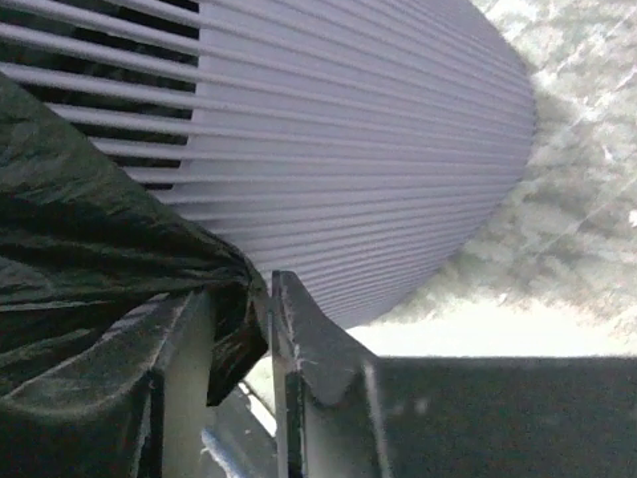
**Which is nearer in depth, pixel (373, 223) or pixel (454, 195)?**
pixel (373, 223)

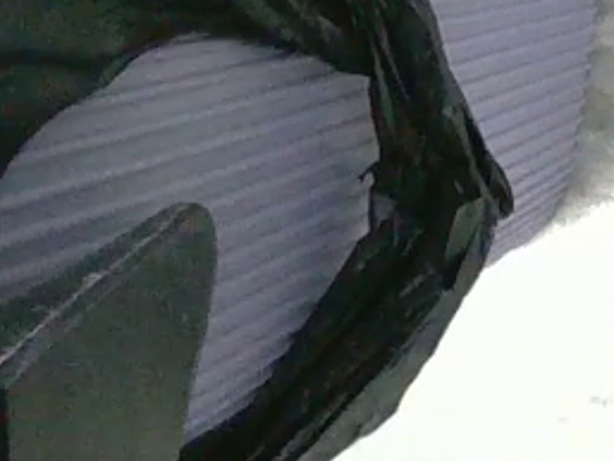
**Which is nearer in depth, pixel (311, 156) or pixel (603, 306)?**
pixel (311, 156)

